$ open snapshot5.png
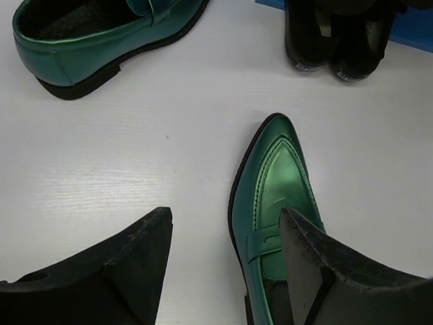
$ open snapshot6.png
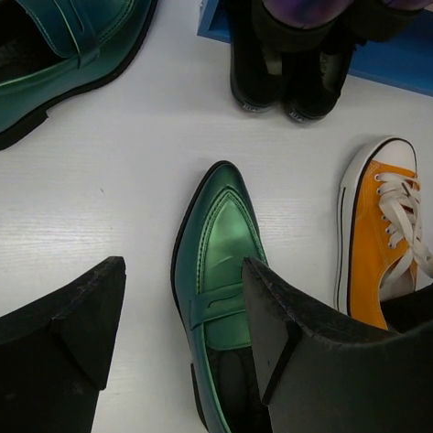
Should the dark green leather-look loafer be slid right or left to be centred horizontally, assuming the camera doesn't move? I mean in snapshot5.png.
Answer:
right
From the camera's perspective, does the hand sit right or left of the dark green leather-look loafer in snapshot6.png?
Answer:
right
